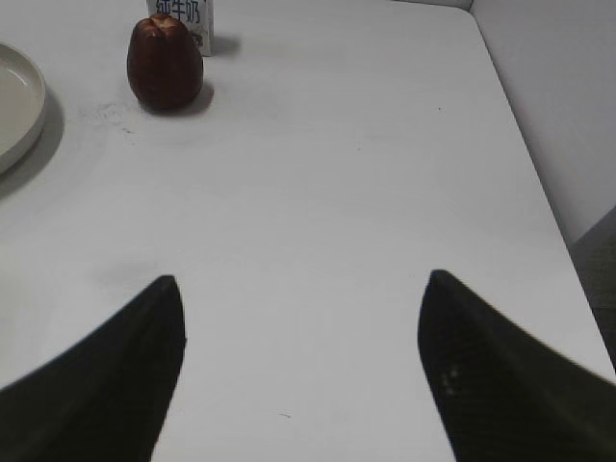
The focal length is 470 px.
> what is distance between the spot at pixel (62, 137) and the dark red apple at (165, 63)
12.2 centimeters
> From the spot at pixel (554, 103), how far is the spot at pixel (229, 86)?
34.8 centimeters
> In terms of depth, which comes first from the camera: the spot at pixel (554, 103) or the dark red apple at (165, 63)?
the dark red apple at (165, 63)
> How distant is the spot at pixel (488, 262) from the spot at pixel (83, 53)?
47.6 centimeters
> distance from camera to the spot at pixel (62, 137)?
45.0 centimeters
